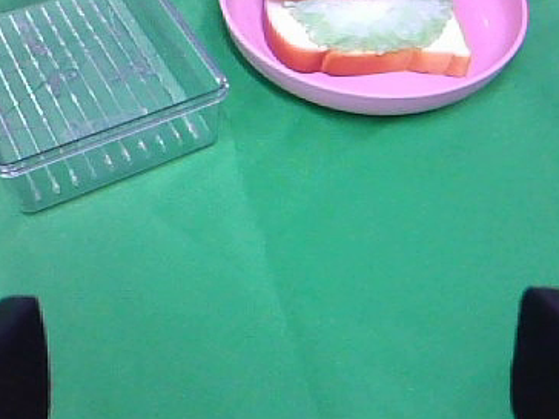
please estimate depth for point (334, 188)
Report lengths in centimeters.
roughly 44.7 cm
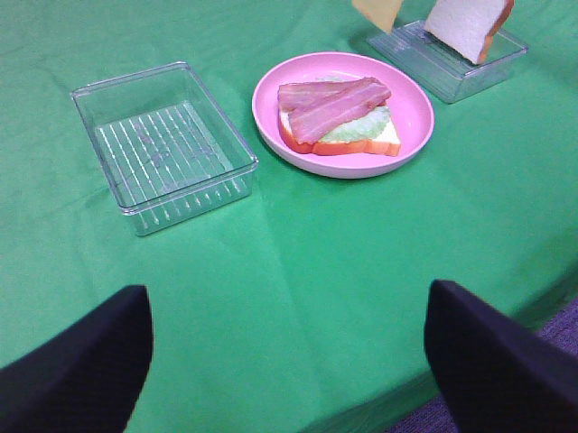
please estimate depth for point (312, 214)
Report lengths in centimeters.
roughly 45.2 cm
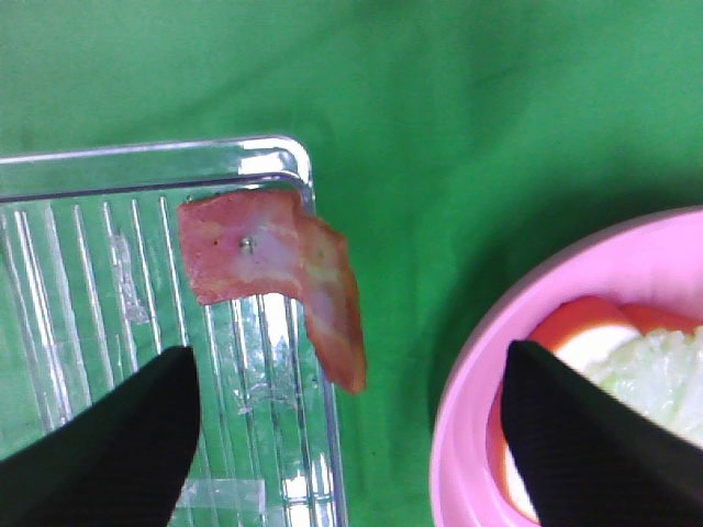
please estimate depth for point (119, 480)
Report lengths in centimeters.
roughly 8.1 cm
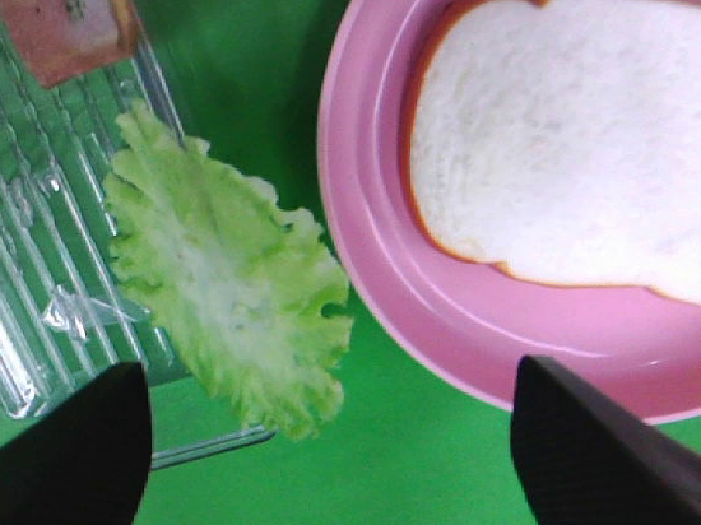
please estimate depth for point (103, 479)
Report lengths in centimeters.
roughly 9.8 cm
